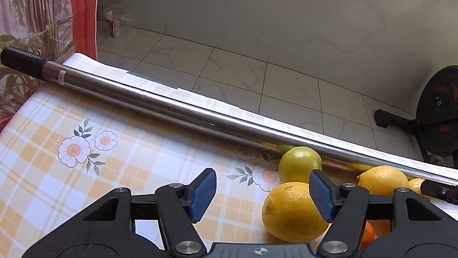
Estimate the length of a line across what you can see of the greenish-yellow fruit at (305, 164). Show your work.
Actual span: about 4.4 cm
Edge pixels: (278, 165), (321, 164)
Apparent span = sqrt((321 - 278)^2 + (165 - 164)^2) = 43 px
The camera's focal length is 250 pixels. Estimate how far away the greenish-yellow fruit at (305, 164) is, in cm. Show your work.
Depth = focal length * actual span / apparent span = 250 * 4.4 / 43 = 25.6 cm
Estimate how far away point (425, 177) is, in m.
0.29
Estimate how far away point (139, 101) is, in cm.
25.6
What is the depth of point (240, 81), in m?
1.17
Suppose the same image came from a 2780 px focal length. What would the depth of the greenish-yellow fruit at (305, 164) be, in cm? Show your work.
Depth = focal length * actual span / apparent span = 2780 * 4.4 / 43 = 284.5 cm
